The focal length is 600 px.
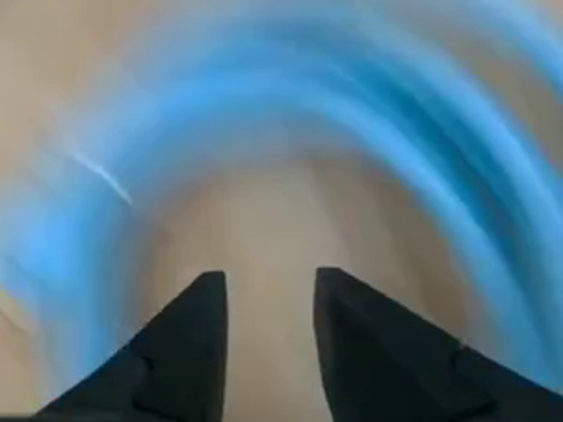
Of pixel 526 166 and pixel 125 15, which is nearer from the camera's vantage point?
pixel 526 166

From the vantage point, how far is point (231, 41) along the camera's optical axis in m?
0.15

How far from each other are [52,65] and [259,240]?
0.304 ft

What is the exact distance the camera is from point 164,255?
0.16 m

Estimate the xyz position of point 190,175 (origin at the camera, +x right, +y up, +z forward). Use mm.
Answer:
(-25, 10, 158)

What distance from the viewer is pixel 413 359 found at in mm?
72

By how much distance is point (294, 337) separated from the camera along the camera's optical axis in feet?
0.47

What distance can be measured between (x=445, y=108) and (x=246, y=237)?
56mm

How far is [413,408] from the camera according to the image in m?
0.07

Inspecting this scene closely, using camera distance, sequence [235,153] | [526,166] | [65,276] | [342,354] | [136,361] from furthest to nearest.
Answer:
1. [65,276]
2. [235,153]
3. [526,166]
4. [342,354]
5. [136,361]

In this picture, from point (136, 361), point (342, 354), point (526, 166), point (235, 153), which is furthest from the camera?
point (235, 153)

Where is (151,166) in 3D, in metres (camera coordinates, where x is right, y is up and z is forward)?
(-0.037, 0.013, 0.164)

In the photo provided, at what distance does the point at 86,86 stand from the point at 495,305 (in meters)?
0.13

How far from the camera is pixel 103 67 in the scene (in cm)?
17.3

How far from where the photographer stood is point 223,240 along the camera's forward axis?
0.15 meters

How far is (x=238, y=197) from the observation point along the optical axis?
0.15 metres

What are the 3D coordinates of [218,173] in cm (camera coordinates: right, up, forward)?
(-1.7, 1.0, 15.5)

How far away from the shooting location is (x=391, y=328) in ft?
0.27

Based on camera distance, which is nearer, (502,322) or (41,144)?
(502,322)

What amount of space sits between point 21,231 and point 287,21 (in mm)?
109

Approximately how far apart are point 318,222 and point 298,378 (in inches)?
1.46

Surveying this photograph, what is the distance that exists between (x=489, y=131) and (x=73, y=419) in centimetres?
10.9

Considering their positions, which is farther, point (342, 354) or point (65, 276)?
point (65, 276)
